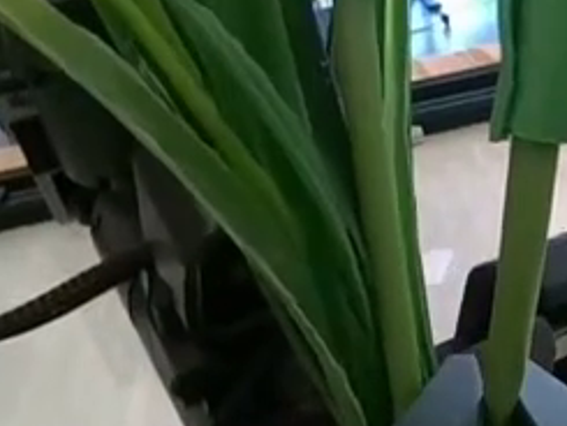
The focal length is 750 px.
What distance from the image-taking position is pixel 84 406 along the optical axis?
14.66 inches

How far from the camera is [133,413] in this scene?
358 mm

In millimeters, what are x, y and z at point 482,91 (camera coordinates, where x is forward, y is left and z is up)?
(566, -152, 93)

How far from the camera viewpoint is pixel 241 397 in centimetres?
17.7

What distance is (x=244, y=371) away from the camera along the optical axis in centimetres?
17.7

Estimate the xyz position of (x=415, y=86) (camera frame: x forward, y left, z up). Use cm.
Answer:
(58.9, -10.4, 9.9)

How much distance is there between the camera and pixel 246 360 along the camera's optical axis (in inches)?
6.94

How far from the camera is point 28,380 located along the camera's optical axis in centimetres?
40.2

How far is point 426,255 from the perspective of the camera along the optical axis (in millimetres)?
410

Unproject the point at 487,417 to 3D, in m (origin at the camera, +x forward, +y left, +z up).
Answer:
(0.087, -0.025, -0.025)

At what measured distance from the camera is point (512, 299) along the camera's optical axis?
0.087m

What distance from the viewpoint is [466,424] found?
0.078 metres
